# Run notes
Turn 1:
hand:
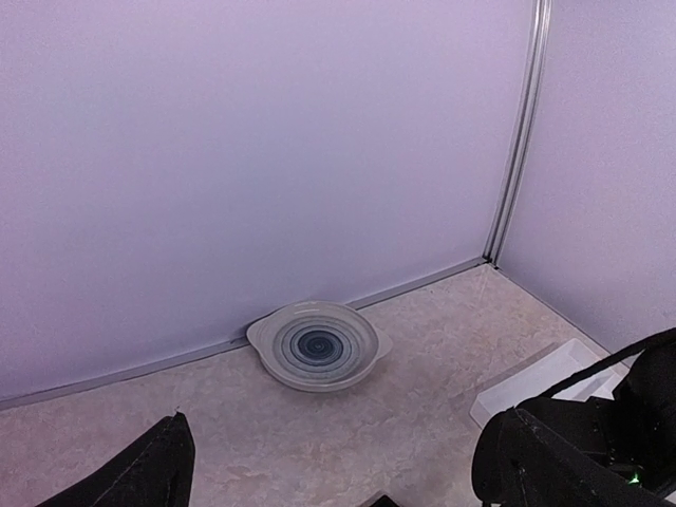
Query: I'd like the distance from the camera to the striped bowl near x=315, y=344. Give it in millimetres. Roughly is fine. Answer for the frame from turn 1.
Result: 567
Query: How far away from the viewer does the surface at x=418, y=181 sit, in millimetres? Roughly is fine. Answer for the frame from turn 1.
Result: 648
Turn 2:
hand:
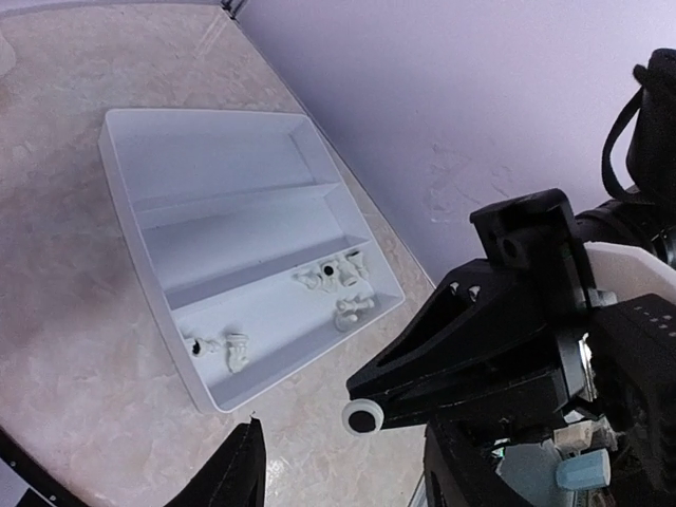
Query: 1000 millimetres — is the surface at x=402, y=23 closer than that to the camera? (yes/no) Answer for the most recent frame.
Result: yes
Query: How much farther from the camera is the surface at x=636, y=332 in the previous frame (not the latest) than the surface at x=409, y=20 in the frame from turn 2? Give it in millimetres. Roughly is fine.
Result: 111
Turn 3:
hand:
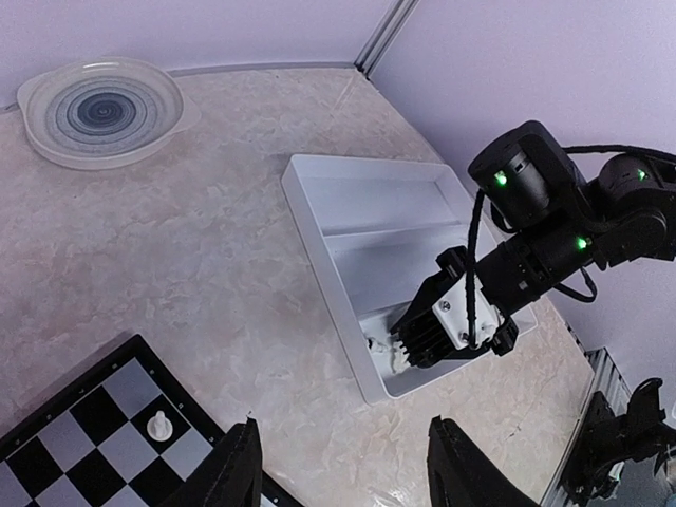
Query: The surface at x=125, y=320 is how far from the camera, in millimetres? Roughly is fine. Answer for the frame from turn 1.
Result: 479
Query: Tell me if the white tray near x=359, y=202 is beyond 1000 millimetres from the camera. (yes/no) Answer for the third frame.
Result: no
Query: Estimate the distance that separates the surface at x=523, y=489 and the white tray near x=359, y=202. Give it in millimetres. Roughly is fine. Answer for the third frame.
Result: 397
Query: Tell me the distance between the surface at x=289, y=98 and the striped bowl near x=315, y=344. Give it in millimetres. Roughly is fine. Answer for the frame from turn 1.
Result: 362
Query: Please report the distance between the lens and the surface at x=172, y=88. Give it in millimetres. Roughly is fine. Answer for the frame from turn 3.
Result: 382
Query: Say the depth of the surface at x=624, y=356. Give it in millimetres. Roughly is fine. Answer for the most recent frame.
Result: 536
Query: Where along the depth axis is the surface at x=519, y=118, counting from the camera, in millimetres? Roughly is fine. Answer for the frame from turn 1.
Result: 709
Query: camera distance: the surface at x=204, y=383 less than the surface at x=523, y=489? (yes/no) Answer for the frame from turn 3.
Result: yes
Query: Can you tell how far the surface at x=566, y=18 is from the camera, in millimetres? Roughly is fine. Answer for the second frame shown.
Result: 363
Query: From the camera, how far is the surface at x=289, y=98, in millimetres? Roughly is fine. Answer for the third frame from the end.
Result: 457
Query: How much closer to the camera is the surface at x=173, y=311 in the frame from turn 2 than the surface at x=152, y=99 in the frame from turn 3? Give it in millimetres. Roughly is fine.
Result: 109
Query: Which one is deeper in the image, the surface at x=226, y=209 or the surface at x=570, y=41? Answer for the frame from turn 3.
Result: surface at x=570, y=41
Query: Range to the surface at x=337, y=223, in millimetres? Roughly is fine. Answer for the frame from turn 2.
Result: 462
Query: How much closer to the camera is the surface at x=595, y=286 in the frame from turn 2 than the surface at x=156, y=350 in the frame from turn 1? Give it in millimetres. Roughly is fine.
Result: 414
